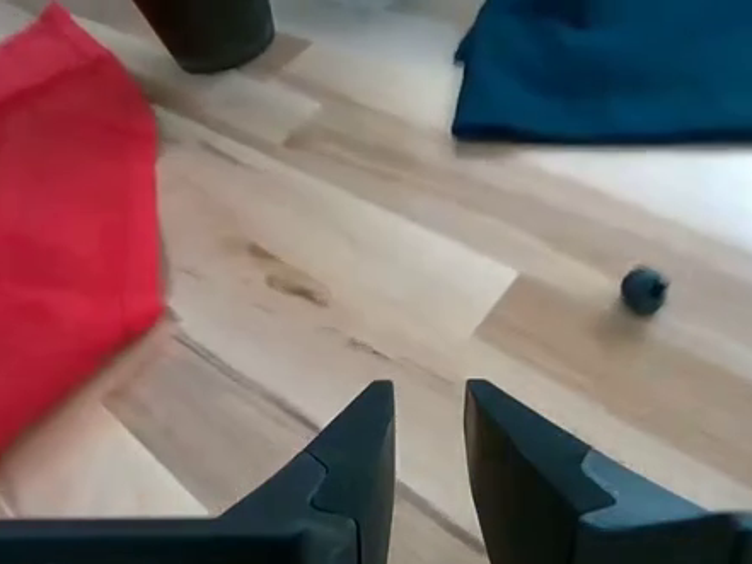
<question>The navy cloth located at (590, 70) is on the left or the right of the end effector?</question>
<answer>right</answer>
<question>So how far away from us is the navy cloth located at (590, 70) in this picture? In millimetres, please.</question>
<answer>259 mm</answer>
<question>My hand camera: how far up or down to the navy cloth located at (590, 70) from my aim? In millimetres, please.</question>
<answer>69 mm up</answer>
